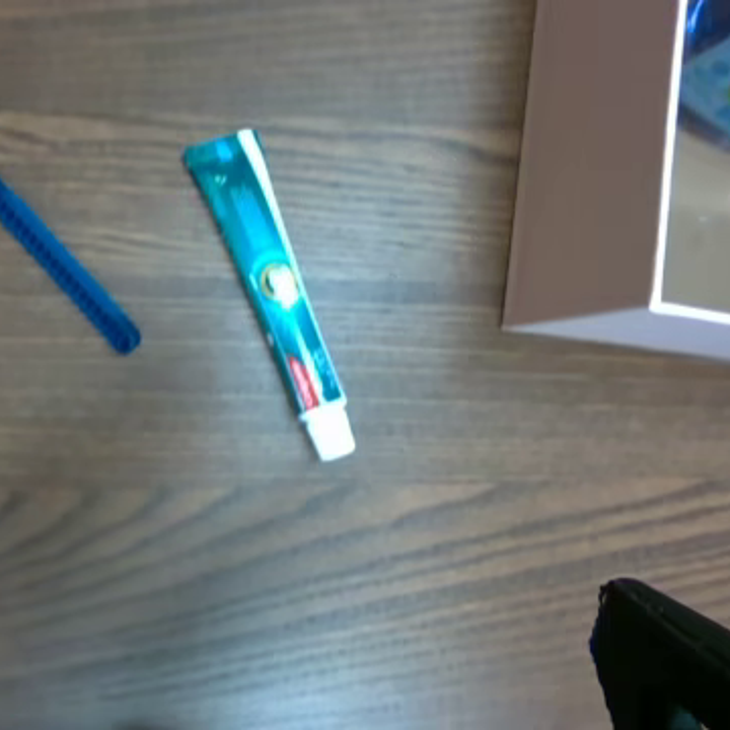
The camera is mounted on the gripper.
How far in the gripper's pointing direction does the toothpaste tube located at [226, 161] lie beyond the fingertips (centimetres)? 22.0 cm.
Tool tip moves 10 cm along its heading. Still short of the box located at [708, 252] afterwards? Yes.
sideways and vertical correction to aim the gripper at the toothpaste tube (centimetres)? Left by 2.1 cm, up by 2.7 cm.
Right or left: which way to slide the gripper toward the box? Right.
